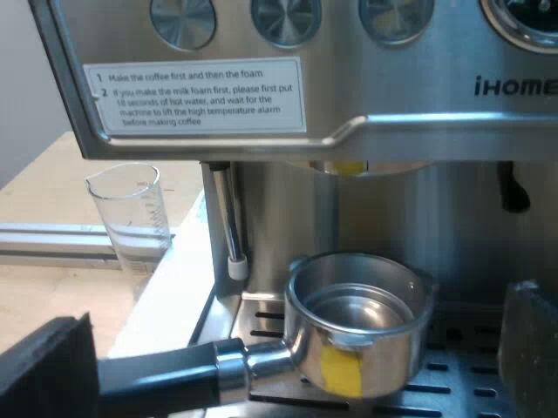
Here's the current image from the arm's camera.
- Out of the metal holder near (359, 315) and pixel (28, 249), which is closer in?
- The closer one is the metal holder near (359, 315).
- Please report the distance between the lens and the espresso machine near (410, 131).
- Looks like 16.7 cm.
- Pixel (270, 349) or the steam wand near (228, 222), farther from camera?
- The steam wand near (228, 222) is farther.
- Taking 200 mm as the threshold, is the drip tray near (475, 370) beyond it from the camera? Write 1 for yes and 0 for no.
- 1
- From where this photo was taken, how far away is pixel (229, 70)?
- 16.4 cm, roughly.
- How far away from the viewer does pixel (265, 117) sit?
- 17.2 cm.
